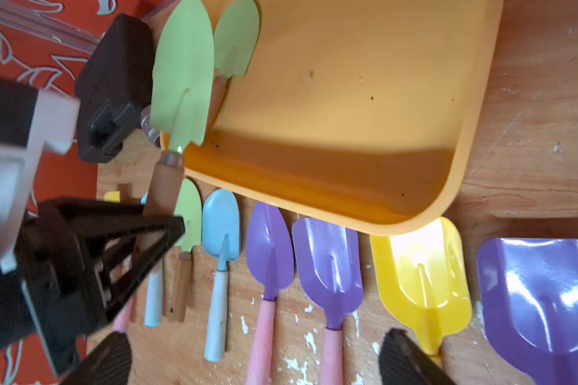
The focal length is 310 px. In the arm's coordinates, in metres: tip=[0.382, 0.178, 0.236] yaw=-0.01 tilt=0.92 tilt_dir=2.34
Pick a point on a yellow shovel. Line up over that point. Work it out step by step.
Yellow shovel: at (419, 259)
Where the gripper would land: (435, 269)
Error right in the picture: about -0.012 m
Error up in the picture: about 0.006 m
Picture right, in the arm's axes = (cos(yaw), sin(yaw)) = (cos(-0.01), sin(-0.01)) = (1.000, -0.010)
Picture up, in the arm's axes = (-sin(yaw), cos(yaw)) = (0.010, 1.000)
Move = error right * picture right + error up * picture up = -0.012 * (1.000, -0.010) + 0.006 * (0.010, 1.000) = (-0.012, 0.006) m
Target = tip + move = (0.382, 0.178) + (-0.012, 0.006) = (0.370, 0.184) m
Length of the move = sqrt((-0.012)^2 + 0.006^2) = 0.013 m
Lined up before moving (within 0.02 m)? 0.013 < 0.02, so yes
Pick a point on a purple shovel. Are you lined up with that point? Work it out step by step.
Purple shovel: at (548, 282)
Where the gripper would land: (435, 269)
Error right in the picture: about 0.065 m
Error up in the picture: about -0.001 m
Picture right, in the arm's axes = (cos(yaw), sin(yaw)) = (cos(-0.01), sin(-0.01)) = (1.000, -0.010)
Picture up, in the arm's axes = (-sin(yaw), cos(yaw)) = (0.010, 1.000)
Move = error right * picture right + error up * picture up = 0.065 * (1.000, -0.010) + (-0.001) * (0.010, 1.000) = (0.065, -0.002) m
Target = tip + move = (0.382, 0.178) + (0.065, -0.002) = (0.447, 0.176) m
Length of the move = sqrt(0.065^2 + (-0.002)^2) = 0.065 m
Lined up (within 0.02 m)? 0.065 >= 0.02, so no
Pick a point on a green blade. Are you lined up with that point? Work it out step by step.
Green blade: at (184, 54)
Where the gripper would land: (435, 269)
Error right in the picture: about -0.127 m
Error up in the picture: about 0.152 m
Picture right, in the arm's axes = (cos(yaw), sin(yaw)) = (cos(-0.01), sin(-0.01)) = (1.000, -0.010)
Picture up, in the arm's axes = (-sin(yaw), cos(yaw)) = (0.010, 1.000)
Move = error right * picture right + error up * picture up = -0.127 * (1.000, -0.010) + 0.152 * (0.010, 1.000) = (-0.125, 0.153) m
Target = tip + move = (0.382, 0.178) + (-0.125, 0.153) = (0.257, 0.331) m
Length of the move = sqrt((-0.125)^2 + 0.153^2) = 0.198 m
Lined up (within 0.02 m)? 0.198 >= 0.02, so no
